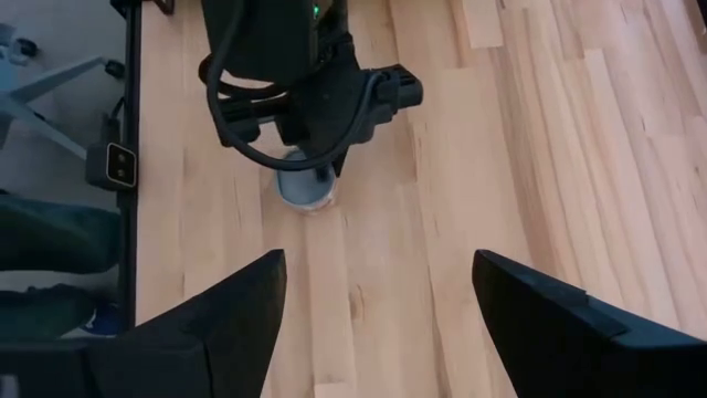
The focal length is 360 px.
Q1. What's the extra depth of pixel (x=189, y=285) beyond pixel (x=288, y=133)? Tell me briefly.
A1. Depth difference is 10.2 centimetres.

Q2. How much distance separates the camera from pixel (x=91, y=39)? Tell me briefly.
A2. It's about 142.5 centimetres away.

Q3. Is pixel (x=169, y=174) less than 78 centimetres out from the lens? Return a boolean.
A3. True

